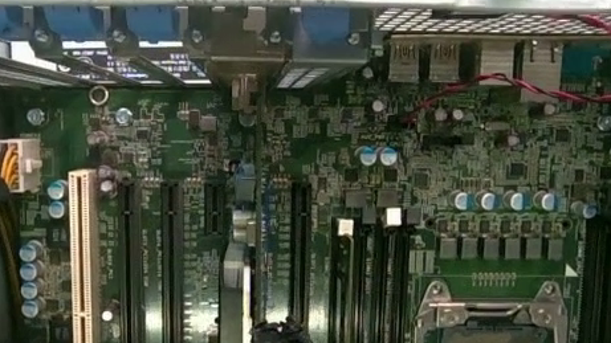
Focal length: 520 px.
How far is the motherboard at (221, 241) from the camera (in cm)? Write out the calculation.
Real span ≈ 27.3 cm
Endpoints: (21, 241), (586, 241)
Span in pixels = 586 − 21 = 565 px
Depth = focal length × real span / span in pixels = 520 × 27.3 / 565 = 25.1 cm
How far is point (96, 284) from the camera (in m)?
0.247
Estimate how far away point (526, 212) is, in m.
0.250
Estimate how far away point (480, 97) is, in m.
0.244
